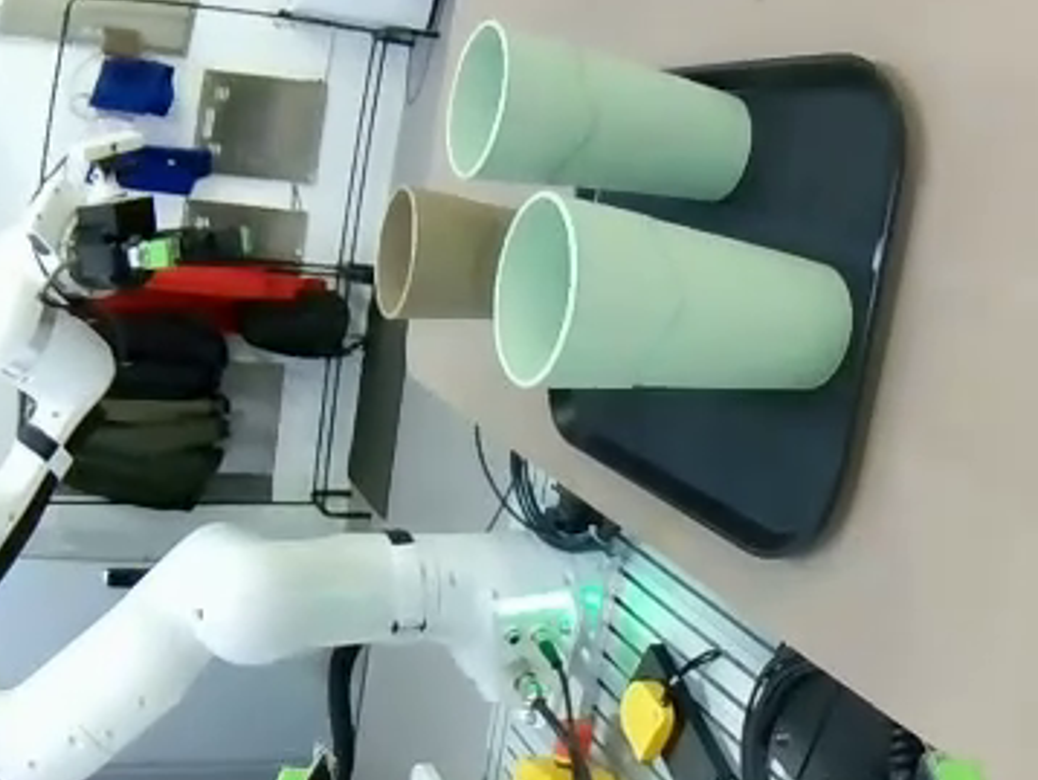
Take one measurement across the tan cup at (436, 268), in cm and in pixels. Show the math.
Actual span ≈ 7.9 cm
Edges: (427, 316), (451, 194)
Span in the image = √((451 − 427)² + (316 − 194)²) = 124 px
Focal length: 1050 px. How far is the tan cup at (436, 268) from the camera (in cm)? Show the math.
Depth = focal length × actual span ÷ span in the image = 1050 × 7.9 ÷ 124 = 66.9 cm
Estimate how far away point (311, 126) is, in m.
3.98
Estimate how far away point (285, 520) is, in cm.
419.8
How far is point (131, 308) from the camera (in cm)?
364.4
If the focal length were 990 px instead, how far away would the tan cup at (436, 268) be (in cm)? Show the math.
Depth = focal length × actual span ÷ span in the image = 990 × 7.9 ÷ 124 = 63.1 cm
